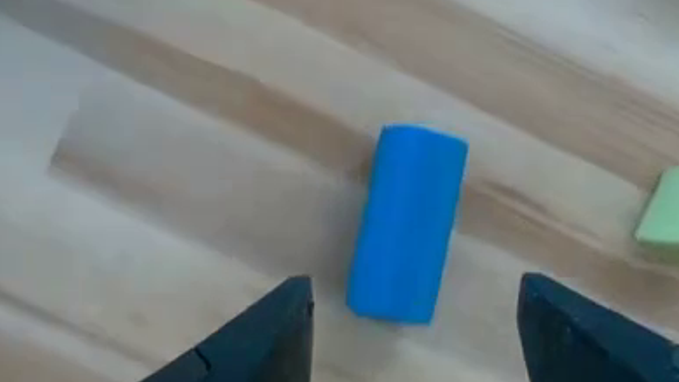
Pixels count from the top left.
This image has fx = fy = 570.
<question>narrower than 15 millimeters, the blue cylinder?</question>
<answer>No.</answer>
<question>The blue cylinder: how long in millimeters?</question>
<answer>61</answer>
